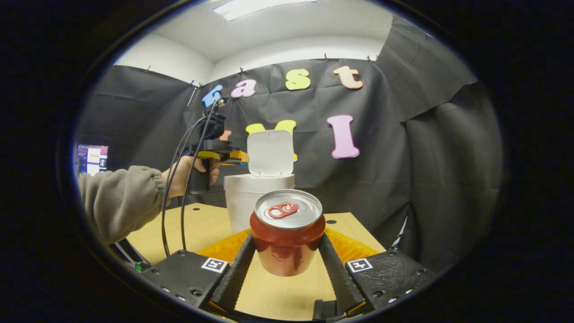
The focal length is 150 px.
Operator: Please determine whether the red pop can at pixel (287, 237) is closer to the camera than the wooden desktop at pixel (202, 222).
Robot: yes
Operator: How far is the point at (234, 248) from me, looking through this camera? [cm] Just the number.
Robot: 9.2
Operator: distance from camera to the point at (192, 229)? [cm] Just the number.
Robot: 50.8
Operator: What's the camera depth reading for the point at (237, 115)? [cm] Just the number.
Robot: 100.4
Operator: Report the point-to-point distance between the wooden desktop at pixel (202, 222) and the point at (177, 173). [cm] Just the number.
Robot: 56.0
